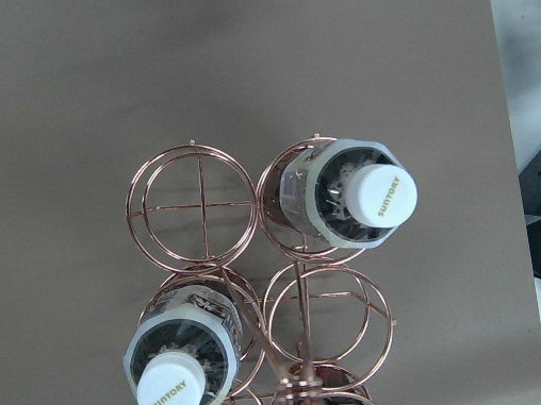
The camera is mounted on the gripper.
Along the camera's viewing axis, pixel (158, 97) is 0.449 m out.
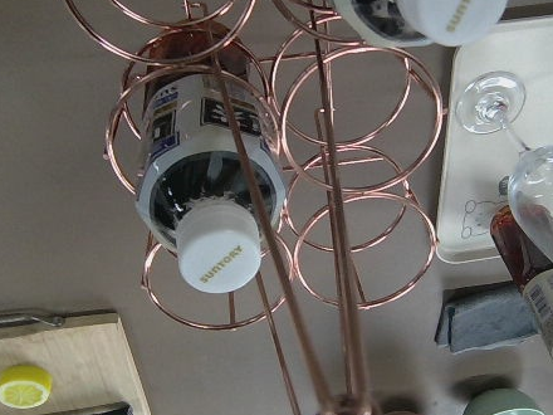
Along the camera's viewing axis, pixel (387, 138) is 0.569 m out.
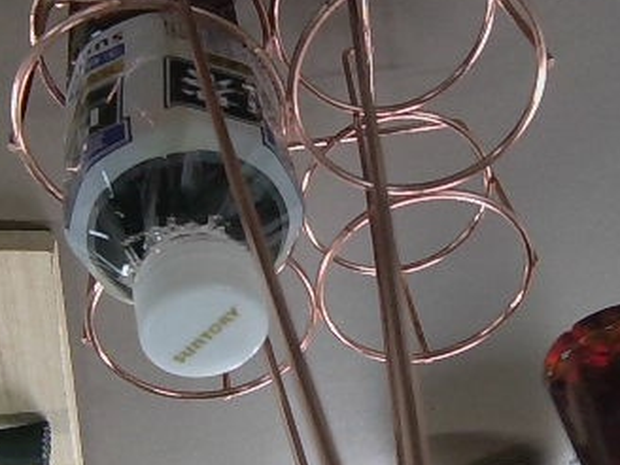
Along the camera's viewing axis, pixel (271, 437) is 0.689 m out.
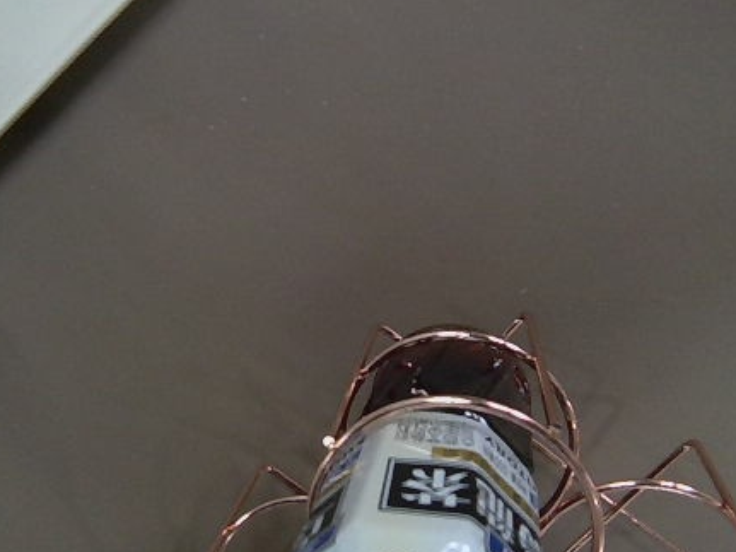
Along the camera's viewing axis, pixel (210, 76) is 0.341 m out.
